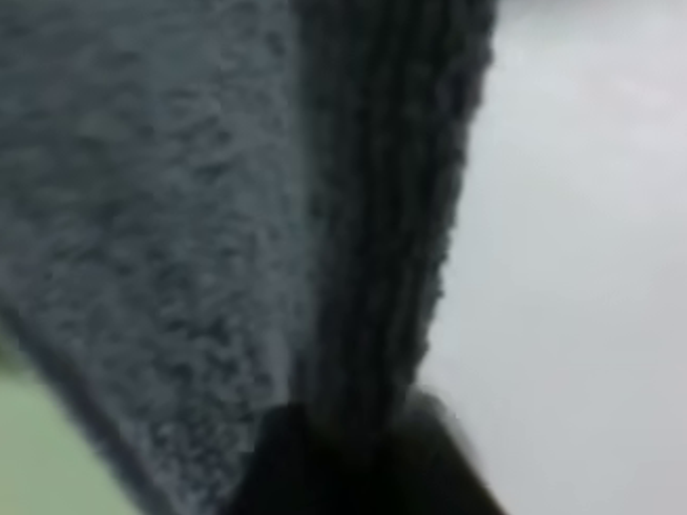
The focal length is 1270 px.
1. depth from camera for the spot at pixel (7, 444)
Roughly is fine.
287mm
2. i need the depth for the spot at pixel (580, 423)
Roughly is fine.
235mm
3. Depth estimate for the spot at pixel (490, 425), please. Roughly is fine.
241mm
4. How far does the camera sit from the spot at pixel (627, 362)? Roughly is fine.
224mm
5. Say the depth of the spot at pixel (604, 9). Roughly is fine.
187mm
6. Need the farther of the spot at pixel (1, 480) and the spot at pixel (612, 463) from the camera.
the spot at pixel (1, 480)
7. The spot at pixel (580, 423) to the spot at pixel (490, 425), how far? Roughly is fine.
17mm
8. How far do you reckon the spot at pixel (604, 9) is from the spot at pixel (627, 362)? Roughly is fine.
66mm
